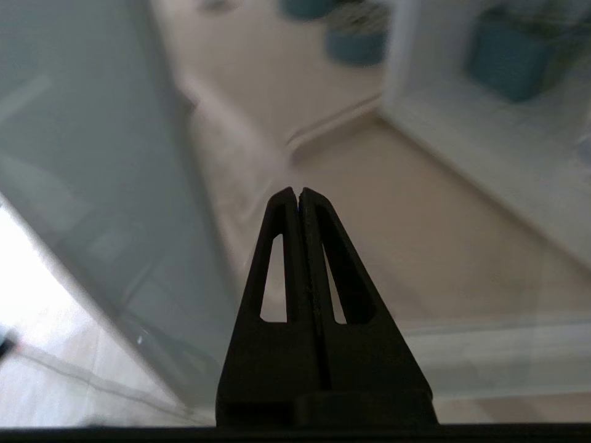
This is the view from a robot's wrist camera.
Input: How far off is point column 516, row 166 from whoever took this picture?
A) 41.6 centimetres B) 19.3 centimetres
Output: A
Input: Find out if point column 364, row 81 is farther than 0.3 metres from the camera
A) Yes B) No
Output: A
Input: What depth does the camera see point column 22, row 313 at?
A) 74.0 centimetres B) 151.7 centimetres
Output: B
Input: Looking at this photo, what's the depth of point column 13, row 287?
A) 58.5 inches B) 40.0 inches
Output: A
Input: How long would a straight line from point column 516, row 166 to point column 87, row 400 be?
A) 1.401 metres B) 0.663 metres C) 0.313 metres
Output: A
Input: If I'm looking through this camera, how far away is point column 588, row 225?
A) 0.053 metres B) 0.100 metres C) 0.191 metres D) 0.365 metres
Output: D
